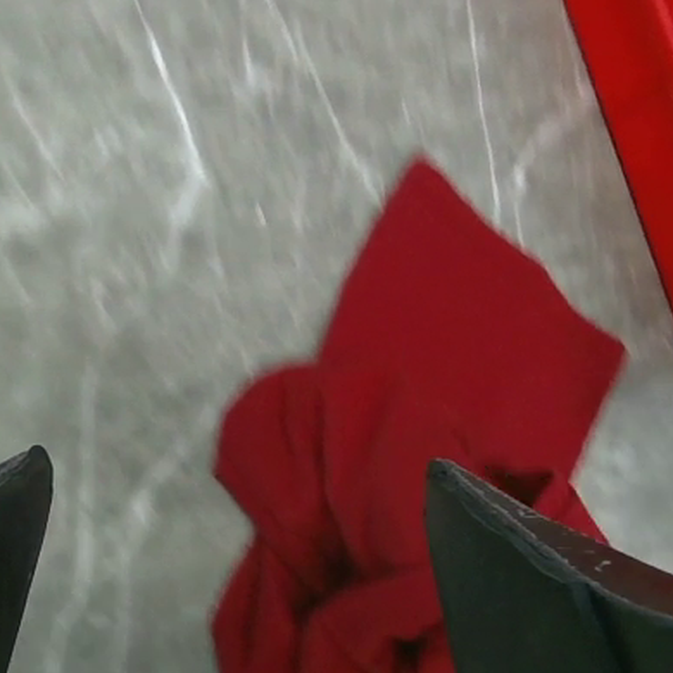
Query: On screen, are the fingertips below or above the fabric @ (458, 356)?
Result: Below.
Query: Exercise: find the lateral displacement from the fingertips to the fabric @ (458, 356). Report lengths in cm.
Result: Right: 13.0 centimetres.
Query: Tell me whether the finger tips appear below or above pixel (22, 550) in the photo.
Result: Above.
